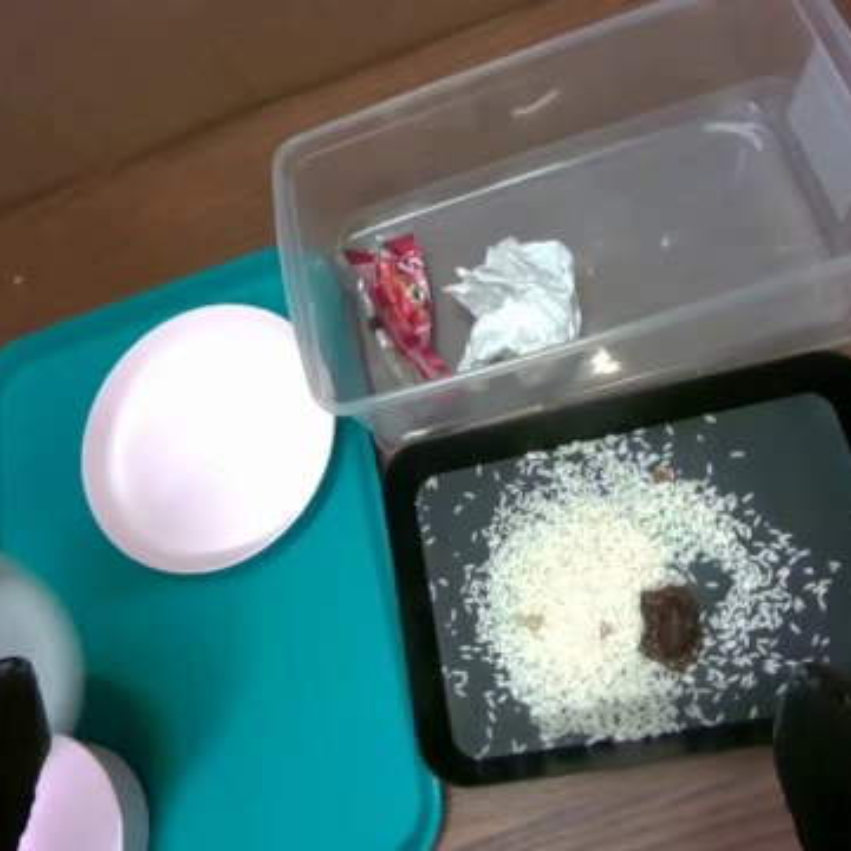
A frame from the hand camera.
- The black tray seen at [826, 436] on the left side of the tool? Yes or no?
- no
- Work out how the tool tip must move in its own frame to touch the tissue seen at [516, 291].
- The fingertips will meet the tissue seen at [516, 291] after a gripper-frame move of 6 cm to the right, 5 cm down and 37 cm forward.
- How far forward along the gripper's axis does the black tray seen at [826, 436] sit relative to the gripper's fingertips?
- That'd be 31 cm.
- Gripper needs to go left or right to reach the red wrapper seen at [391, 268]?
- left
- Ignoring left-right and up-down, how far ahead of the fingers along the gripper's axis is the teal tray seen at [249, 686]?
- 29 cm along the approach axis.
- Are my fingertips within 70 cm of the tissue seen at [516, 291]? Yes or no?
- yes
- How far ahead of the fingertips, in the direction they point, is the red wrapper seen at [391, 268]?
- 43 cm more.
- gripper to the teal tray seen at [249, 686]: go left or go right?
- I'd say left.
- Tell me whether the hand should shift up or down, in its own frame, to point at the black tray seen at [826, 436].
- Shift down.
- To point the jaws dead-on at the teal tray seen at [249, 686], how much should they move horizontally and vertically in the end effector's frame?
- Go 10 cm to the left and 27 cm down.
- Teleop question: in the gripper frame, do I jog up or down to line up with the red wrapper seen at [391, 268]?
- Move down.
